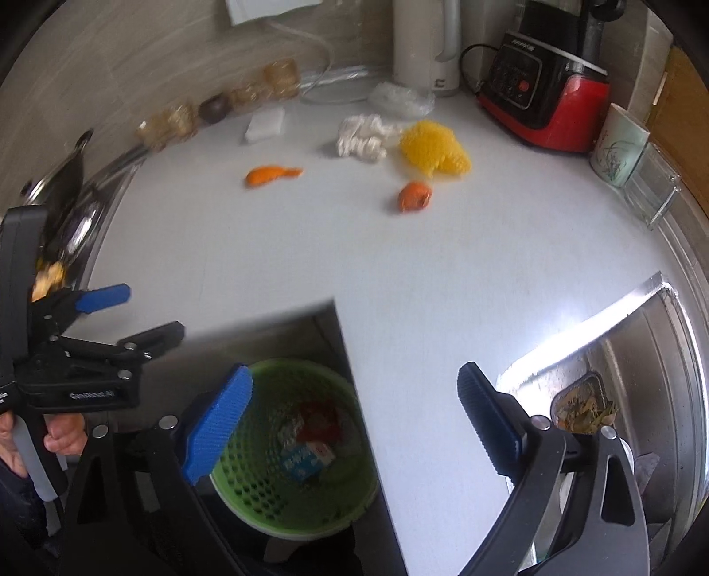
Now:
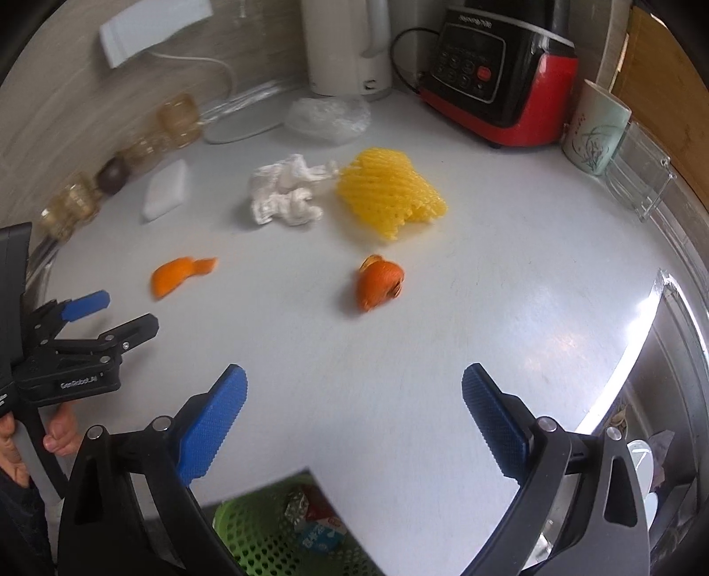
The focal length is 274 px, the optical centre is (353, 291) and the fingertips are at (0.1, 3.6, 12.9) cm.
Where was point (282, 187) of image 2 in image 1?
[361, 135]
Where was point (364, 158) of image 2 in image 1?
[421, 125]
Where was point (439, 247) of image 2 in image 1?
[461, 190]
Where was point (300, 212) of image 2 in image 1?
[370, 151]
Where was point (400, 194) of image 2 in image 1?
[439, 147]
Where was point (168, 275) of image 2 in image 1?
[262, 174]
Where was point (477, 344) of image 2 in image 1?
[475, 252]
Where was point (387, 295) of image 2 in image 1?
[418, 203]
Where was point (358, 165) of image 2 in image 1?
[416, 129]
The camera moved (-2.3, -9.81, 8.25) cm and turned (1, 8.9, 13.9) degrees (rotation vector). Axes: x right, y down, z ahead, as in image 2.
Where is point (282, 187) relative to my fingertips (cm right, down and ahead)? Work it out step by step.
Same point in image 1: (361, 135)
Lens distortion: too large to triangulate
Depth by eye ≈ 23.7 cm
Right of the camera ≈ -6.7 cm
Down from the camera ≈ -9.8 cm
From the fingertips = (right, down, depth) − fingertips = (-6.7, -9.8, 23.7) − (0.1, 3.6, 12.9) = (-6.8, -13.4, 10.8) cm
Between the fingers? no
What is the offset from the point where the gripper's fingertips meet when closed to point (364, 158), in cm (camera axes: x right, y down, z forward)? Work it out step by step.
Same point in image 1: (421, 125)
Lens distortion: too large to triangulate
Depth by eye ≈ 22.3 cm
Right of the camera ≈ 0.9 cm
Down from the camera ≈ -11.9 cm
From the fingertips = (right, down, depth) − fingertips = (0.9, -11.9, 22.3) − (0.1, 3.6, 12.9) = (0.8, -15.5, 9.4) cm
Between the fingers? no
